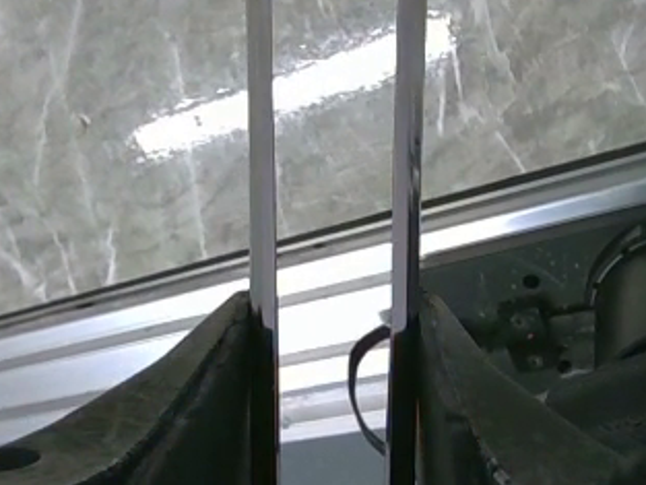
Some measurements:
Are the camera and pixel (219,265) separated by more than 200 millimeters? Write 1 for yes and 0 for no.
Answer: 1
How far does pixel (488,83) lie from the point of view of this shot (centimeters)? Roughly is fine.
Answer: 27 centimeters.
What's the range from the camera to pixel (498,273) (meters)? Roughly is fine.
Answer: 0.30 meters.
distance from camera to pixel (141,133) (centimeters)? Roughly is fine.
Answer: 32 centimeters.
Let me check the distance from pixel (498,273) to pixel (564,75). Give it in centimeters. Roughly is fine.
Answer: 8 centimeters.
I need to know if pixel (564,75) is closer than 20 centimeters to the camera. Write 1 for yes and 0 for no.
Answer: 0
